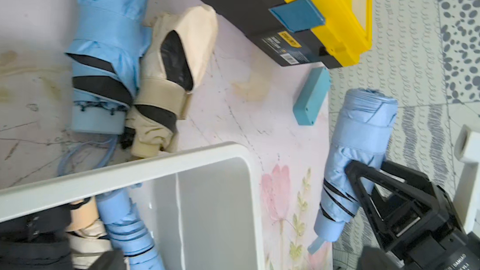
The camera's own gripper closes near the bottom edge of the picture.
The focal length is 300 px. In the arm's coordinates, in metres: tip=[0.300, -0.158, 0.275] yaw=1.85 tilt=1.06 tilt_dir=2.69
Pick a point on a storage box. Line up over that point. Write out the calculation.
Storage box: at (202, 219)
Spot straight below the gripper: (44, 218)
Offset right in the picture ~ 0.153 m
Offset up in the picture ~ -0.016 m
Picture right, in the arm's axes = (cos(yaw), sin(yaw)) = (cos(1.85), sin(1.85)) = (-0.276, 0.961)
Picture up, in the arm's axes = (-sin(yaw), cos(yaw)) = (-0.961, -0.276)
Move = offset right * picture right + offset up * picture up = 0.153 * (-0.276, 0.961) + (-0.016) * (-0.961, -0.276) = (-0.027, 0.151) m
Target = tip + move = (0.300, -0.158) + (-0.027, 0.151) = (0.273, -0.007) m
Length of the move = sqrt((-0.027)**2 + 0.151**2) = 0.153 m
Lined up before moving (within 0.02 m)? 0.153 >= 0.02, so no
